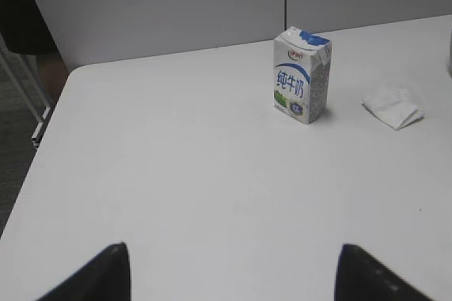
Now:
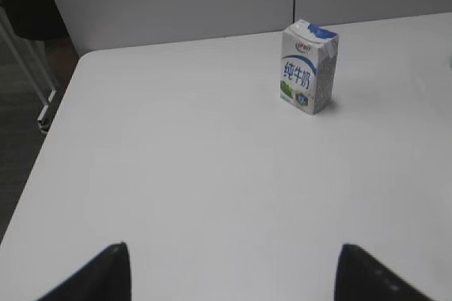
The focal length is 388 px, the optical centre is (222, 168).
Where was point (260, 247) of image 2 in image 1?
[257, 264]
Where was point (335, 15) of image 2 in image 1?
[327, 23]
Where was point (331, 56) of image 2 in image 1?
[324, 63]
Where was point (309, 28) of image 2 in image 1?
[300, 35]
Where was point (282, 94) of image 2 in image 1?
[276, 104]
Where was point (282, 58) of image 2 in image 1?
[275, 66]
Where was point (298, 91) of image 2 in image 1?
[292, 100]
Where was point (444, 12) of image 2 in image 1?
[438, 16]
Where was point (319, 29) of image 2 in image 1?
[311, 36]
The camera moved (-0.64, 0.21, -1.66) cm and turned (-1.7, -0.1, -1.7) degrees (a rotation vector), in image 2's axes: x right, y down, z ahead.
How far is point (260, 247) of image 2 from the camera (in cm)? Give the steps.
Same point in image 1: (257, 264)
Lens distortion: small
Corrected for the turn = (257, 264) rotated by (1.7, 0.1, 1.7) degrees = (255, 253)
Parallax in y = 253 - 247 = 6 px, too small to triangulate
Depth ≈ 39.5 cm
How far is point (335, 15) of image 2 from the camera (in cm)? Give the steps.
Same point in image 1: (327, 23)
Lens distortion: small
Corrected for the turn = (327, 23) rotated by (1.7, 0.1, 1.7) degrees = (333, 13)
Parallax in x = 333 - 335 = -2 px, too small to triangulate
Depth ≈ 66.2 cm
